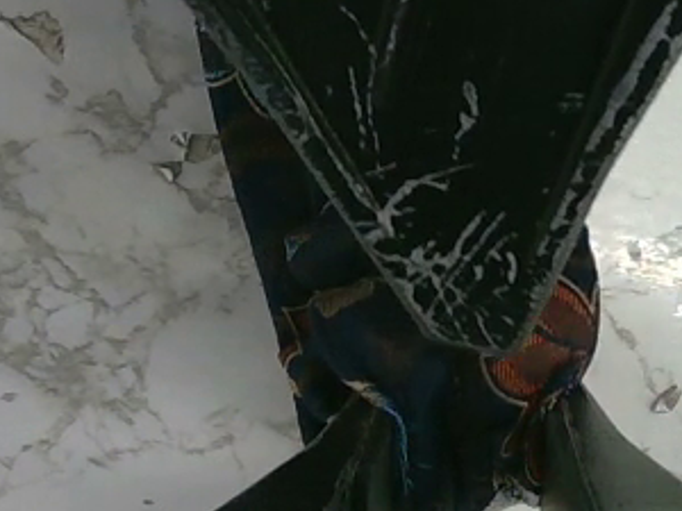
Input: Let me know the depth of the fabric at 423,419.
Output: 13.0 centimetres
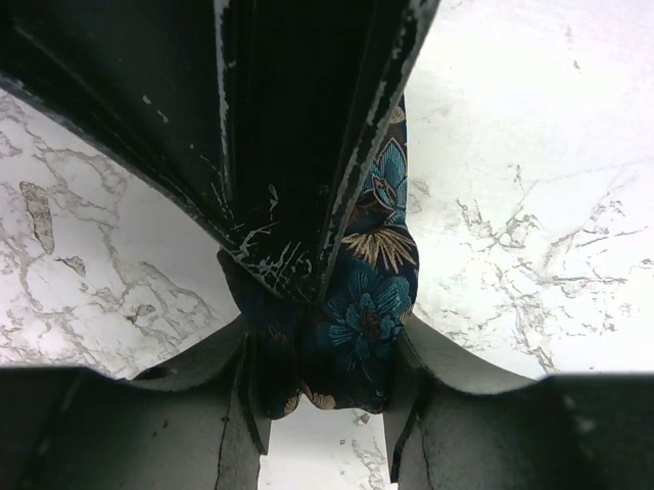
Input: Let me know the depth of the surface at 460,48.
Output: 13.0 centimetres
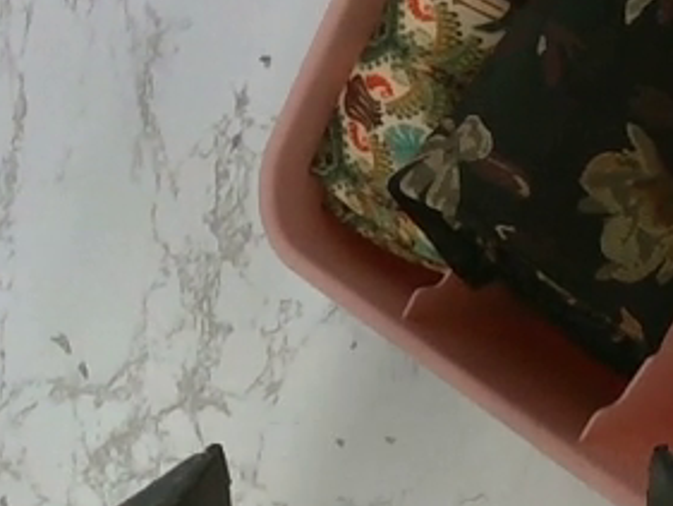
Input: Let me know the depth of the surface at 374,195.
Output: 26.3 centimetres
